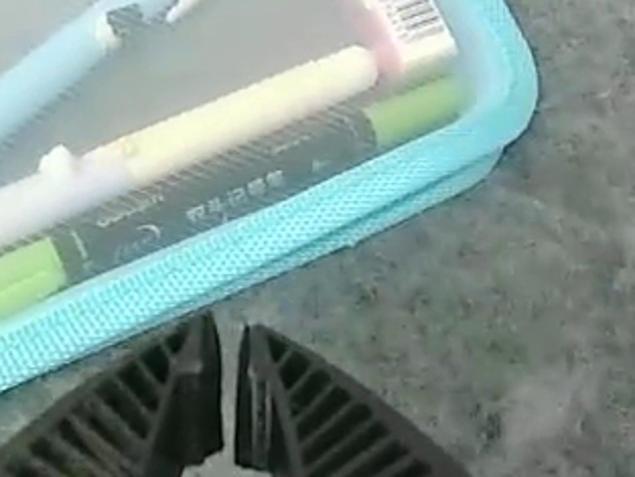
The distance between the camera and the point at (496, 433) comes out to 20 cm.
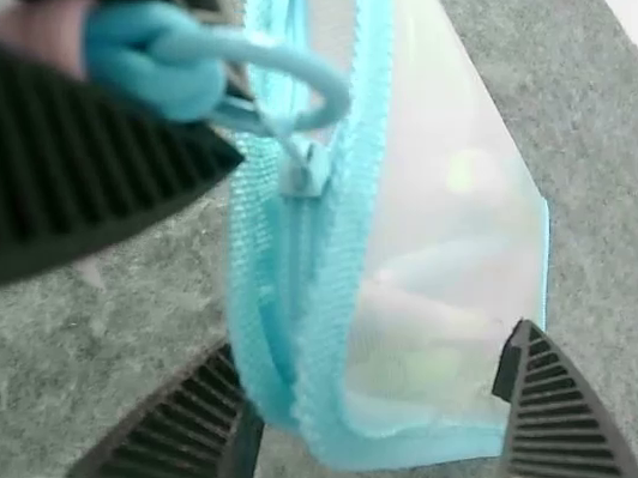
The distance between the camera and the point at (571, 149) comes out to 33 cm.
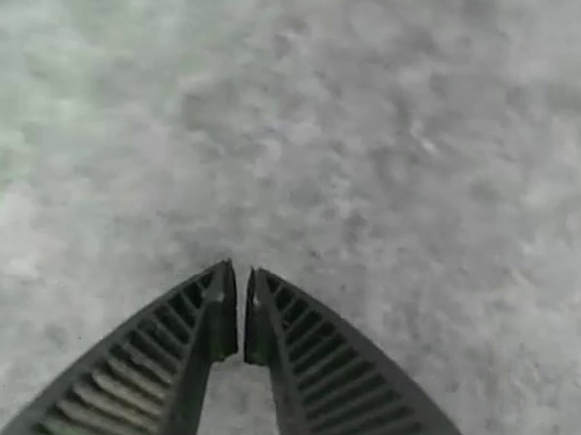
The distance between the camera and the point at (224, 100) comes out to 14 cm.
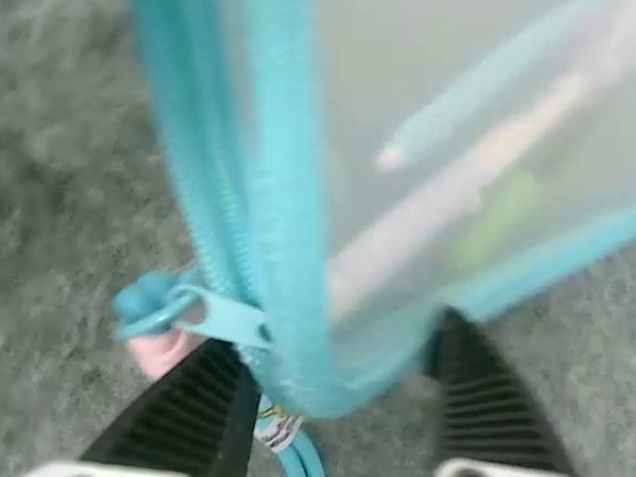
The distance between the camera and the point at (379, 405) comes out to 18 cm.
